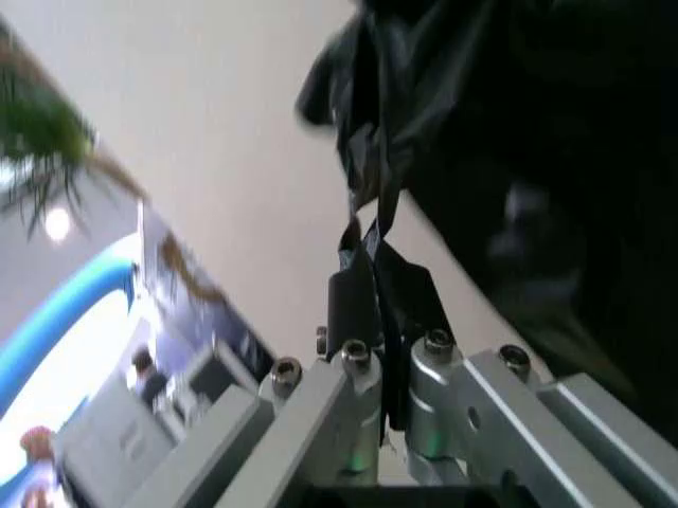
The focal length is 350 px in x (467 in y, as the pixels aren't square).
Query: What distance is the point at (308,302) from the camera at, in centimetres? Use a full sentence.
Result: The point at (308,302) lies at roughly 53.8 cm from the camera.
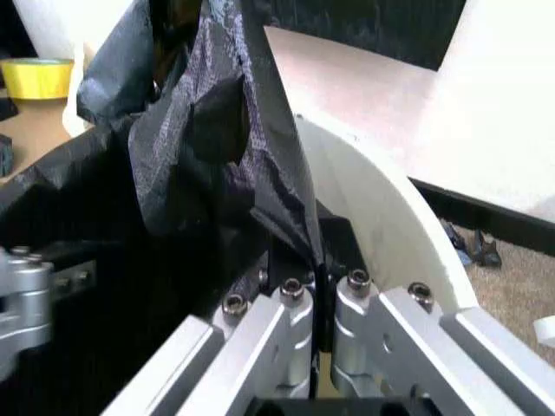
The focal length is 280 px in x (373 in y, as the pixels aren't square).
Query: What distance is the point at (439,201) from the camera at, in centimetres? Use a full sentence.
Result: The point at (439,201) lies at roughly 50.4 cm from the camera.
